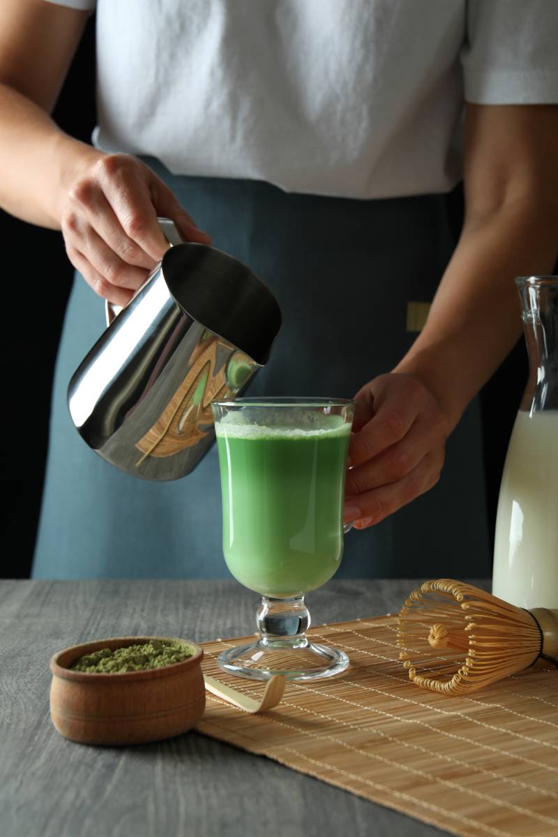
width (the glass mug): 6.3 cm
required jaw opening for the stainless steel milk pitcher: 8.5 cm
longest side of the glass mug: 14.8 cm
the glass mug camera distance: 80.4 cm
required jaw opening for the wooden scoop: 0.8 cm
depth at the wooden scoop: 74.3 cm
